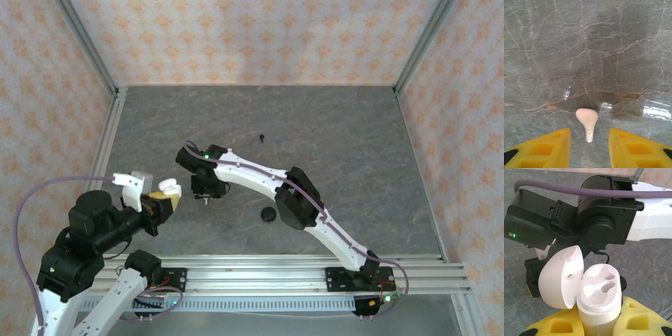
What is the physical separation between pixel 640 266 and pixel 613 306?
19.43 inches

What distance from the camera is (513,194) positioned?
0.540 meters

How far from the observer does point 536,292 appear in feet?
0.994

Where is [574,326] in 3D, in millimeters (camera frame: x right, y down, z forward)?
(-6, 31, 65)

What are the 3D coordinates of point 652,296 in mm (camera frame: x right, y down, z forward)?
(200, 137, 472)

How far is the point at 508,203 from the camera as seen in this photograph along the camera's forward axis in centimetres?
50.9

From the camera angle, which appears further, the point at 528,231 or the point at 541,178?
the point at 541,178

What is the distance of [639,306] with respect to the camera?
0.254 ft

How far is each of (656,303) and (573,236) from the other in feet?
1.284

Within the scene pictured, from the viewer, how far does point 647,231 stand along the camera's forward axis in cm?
18.3

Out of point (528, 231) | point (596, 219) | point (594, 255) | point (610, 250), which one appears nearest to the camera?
point (596, 219)

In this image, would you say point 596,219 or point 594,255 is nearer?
point 596,219

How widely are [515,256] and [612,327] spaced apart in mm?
397

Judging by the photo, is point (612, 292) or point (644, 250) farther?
point (644, 250)

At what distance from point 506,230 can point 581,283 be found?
16.0 centimetres

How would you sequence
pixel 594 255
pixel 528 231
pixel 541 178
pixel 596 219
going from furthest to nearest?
pixel 541 178, pixel 594 255, pixel 528 231, pixel 596 219

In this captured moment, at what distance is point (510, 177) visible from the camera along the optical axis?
58.4 centimetres

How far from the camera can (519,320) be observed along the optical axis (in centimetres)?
33.4

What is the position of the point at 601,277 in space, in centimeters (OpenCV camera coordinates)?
(0.8, 1.4, 8.9)

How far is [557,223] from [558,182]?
545 mm

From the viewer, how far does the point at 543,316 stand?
0.352 metres

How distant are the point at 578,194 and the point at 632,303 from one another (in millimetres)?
133

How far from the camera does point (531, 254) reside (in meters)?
0.432
